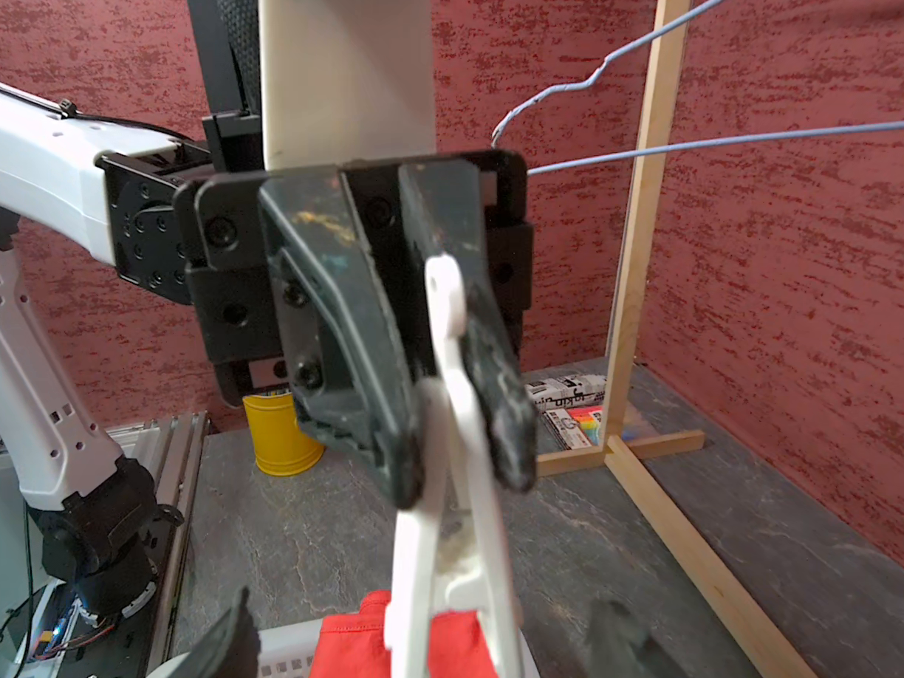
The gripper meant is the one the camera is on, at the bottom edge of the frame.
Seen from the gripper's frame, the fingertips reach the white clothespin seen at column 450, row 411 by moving 5 mm to the right, 43 mm up and 7 mm forward.
